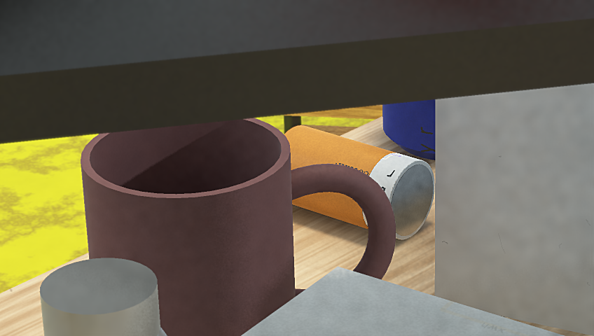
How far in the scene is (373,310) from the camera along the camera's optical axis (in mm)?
514

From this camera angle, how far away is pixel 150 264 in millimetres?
593

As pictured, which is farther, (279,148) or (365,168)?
(365,168)

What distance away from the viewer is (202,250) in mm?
590

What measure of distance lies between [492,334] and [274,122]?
2.004 metres

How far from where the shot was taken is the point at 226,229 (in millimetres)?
589

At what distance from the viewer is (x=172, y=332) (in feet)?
1.976

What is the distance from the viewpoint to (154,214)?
58.4 cm

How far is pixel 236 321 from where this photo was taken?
60.5 cm

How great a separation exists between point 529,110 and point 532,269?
0.205ft

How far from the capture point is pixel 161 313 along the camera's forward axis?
0.600 metres

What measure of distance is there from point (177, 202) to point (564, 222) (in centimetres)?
14.7

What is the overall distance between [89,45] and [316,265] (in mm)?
388

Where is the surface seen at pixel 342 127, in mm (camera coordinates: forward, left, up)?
(2062, -52, 46)

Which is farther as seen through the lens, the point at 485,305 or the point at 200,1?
the point at 485,305

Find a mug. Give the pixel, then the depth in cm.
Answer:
[217, 233], 58.8 cm

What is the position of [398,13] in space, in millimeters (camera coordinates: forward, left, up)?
(341, -19, 29)
